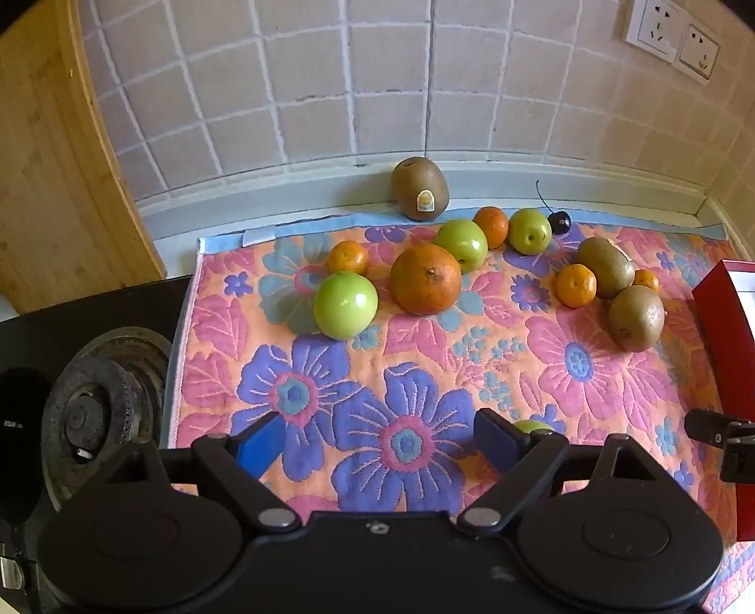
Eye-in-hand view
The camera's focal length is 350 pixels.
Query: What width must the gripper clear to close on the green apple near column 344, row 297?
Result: 4.8 cm
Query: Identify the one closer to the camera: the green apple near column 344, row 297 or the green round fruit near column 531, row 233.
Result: The green apple
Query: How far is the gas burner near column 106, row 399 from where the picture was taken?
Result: 22.7 cm
